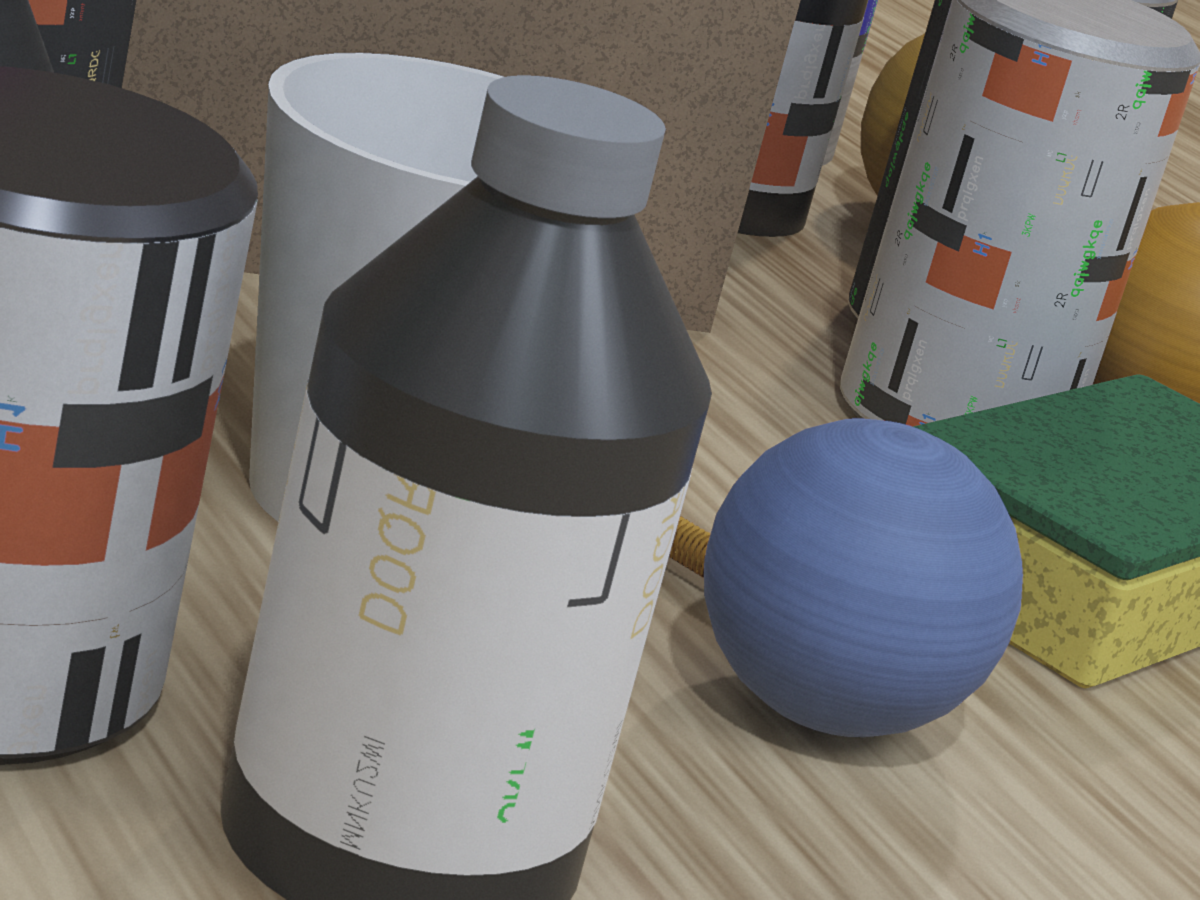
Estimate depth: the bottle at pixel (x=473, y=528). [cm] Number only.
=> 43.7
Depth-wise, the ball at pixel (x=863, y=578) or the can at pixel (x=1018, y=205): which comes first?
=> ball
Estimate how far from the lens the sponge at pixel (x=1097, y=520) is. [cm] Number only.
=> 62.1
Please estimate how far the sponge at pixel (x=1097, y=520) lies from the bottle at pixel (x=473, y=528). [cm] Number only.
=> 22.8
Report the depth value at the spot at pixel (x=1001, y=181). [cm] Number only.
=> 68.9
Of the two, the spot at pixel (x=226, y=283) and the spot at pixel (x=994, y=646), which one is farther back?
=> spot at pixel (x=994, y=646)
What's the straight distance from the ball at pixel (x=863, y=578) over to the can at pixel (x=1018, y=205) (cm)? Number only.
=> 18.6
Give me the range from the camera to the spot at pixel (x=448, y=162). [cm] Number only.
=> 62.7
